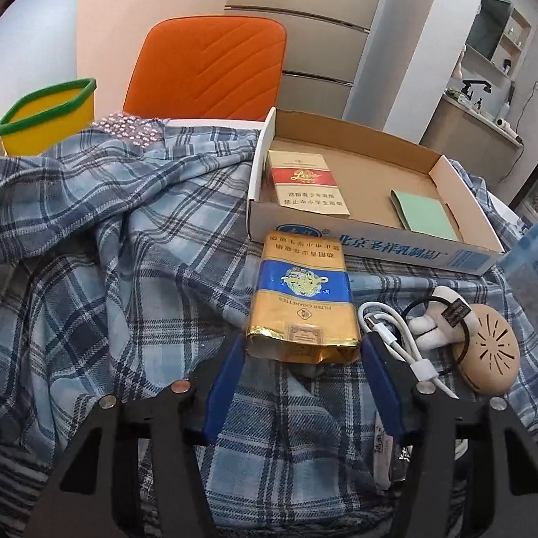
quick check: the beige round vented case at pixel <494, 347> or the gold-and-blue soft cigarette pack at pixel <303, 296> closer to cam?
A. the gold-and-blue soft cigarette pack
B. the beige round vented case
A.
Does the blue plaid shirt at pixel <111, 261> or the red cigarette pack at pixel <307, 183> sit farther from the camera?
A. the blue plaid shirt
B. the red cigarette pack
B.
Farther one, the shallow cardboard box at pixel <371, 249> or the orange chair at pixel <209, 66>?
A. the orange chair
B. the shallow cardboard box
A.
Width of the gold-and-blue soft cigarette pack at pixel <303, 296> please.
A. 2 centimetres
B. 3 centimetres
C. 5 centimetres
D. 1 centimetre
C.
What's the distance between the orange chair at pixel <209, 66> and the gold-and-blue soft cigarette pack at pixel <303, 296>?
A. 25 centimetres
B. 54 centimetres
B.
